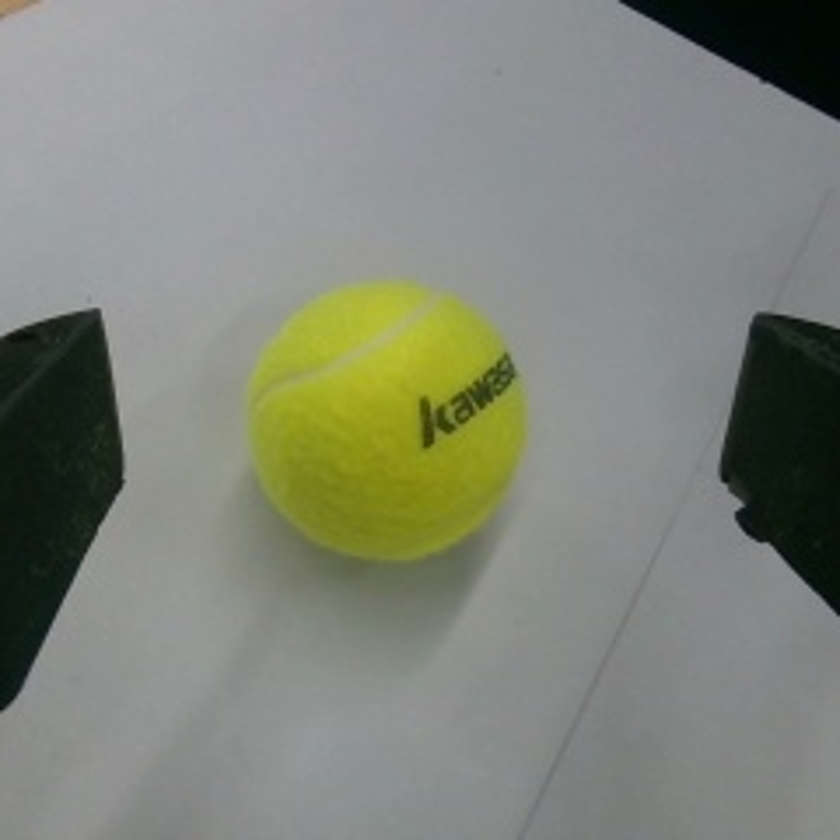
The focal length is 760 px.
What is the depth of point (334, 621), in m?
0.190
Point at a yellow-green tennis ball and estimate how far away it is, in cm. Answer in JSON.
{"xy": [386, 390], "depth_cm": 15.3}
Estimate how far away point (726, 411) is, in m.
0.257
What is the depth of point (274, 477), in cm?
16.8
